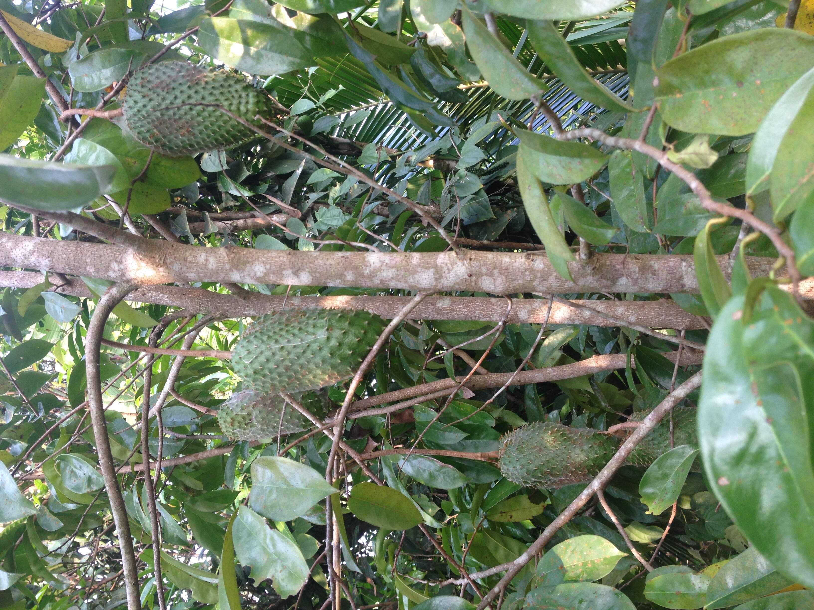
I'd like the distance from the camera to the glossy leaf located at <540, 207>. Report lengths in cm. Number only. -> 65.1
